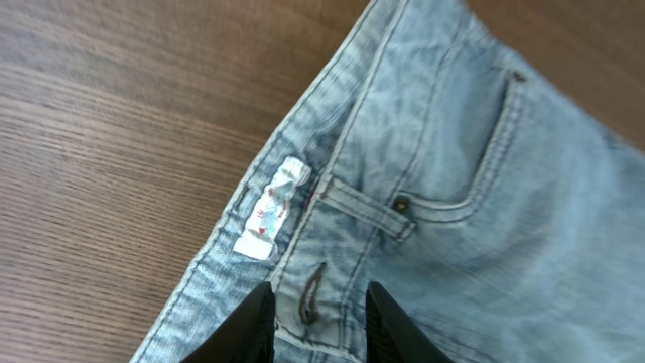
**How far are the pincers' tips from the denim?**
The gap between the jaw tips and the denim is about 4.9 inches.

